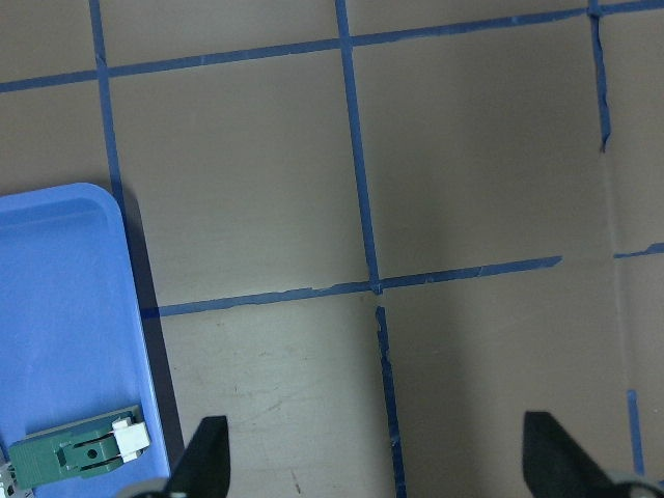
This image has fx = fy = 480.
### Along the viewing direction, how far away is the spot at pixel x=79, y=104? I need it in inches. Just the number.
18.4

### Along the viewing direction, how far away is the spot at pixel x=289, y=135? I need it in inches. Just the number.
18.5

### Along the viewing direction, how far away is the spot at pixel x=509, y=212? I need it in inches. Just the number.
18.6

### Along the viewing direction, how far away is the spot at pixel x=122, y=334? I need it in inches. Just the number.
18.6

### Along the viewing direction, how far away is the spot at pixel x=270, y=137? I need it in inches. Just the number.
18.5

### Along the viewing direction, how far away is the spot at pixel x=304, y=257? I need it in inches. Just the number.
18.7

